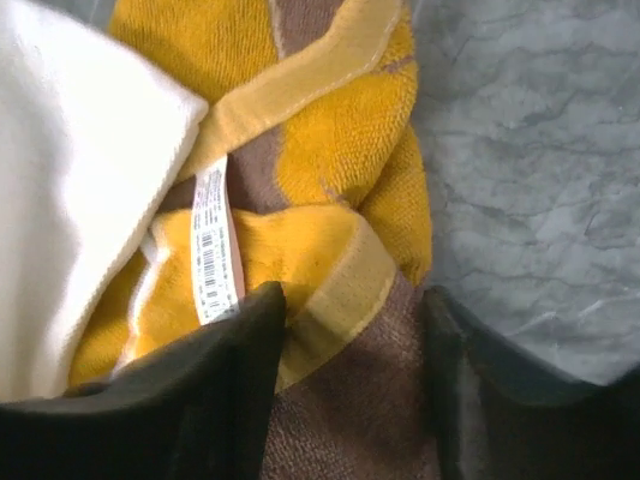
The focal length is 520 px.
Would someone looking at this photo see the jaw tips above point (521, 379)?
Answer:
Yes.
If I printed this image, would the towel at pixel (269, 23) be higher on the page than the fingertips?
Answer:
Yes.
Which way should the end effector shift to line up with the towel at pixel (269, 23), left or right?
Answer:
My answer: left.
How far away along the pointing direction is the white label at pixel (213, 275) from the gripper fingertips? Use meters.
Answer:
0.009 m from the fingertips.
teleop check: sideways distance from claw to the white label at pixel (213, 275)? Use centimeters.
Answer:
Looks like 4.3 cm to the left.
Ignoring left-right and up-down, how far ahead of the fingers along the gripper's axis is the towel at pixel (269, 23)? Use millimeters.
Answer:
71 mm more.
